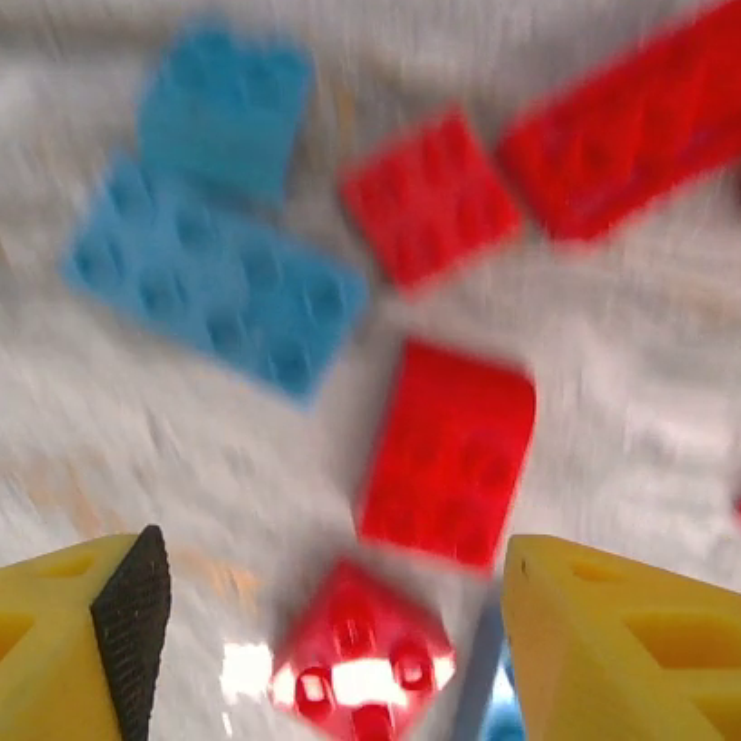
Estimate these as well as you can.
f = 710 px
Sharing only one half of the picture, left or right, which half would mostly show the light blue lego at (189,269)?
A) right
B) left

B

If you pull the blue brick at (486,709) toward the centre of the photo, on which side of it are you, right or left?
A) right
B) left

B

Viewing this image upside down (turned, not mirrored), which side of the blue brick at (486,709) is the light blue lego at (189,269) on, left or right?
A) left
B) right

B

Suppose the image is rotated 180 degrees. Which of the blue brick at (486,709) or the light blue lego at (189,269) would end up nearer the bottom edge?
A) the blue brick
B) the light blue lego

B

